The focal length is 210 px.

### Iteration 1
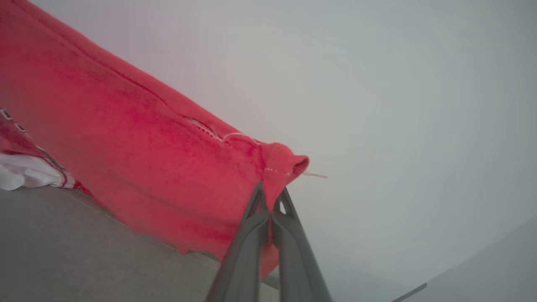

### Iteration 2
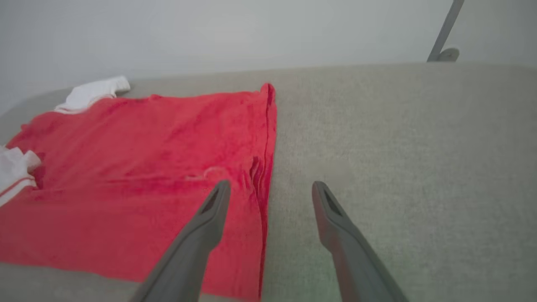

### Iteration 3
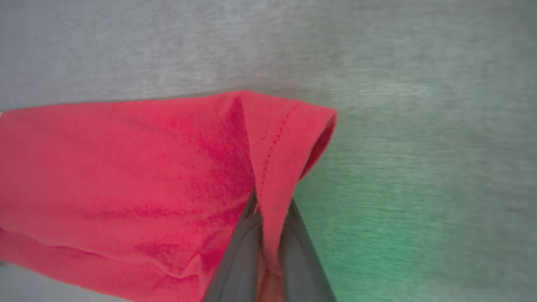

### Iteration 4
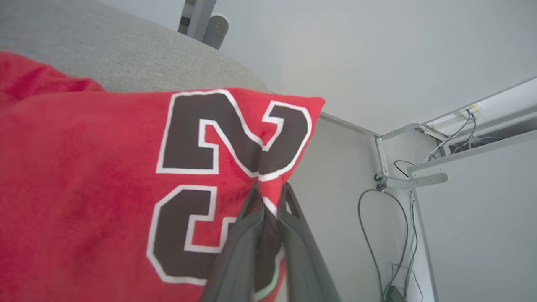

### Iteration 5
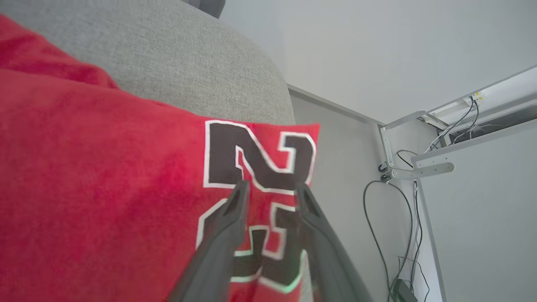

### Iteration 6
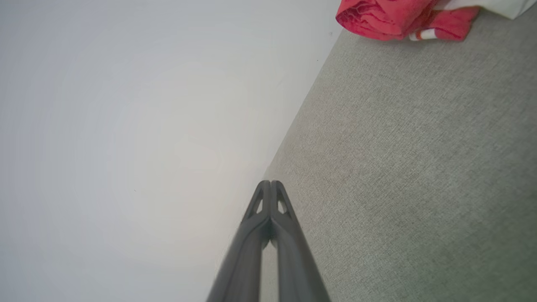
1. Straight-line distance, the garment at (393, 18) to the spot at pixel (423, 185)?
That's roughly 11.8 centimetres.
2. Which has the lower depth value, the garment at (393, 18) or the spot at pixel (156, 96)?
The garment at (393, 18) sits closer.
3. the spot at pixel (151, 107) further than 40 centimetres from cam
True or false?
true
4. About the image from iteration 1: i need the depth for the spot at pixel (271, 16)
Close to 20.6 centimetres.
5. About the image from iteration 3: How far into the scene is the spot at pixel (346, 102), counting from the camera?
Its depth is about 9.7 centimetres.
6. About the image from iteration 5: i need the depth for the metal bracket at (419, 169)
The metal bracket at (419, 169) sits about 86.2 centimetres away.
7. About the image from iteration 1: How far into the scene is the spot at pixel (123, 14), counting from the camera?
The camera is 22.2 centimetres from the spot at pixel (123, 14).
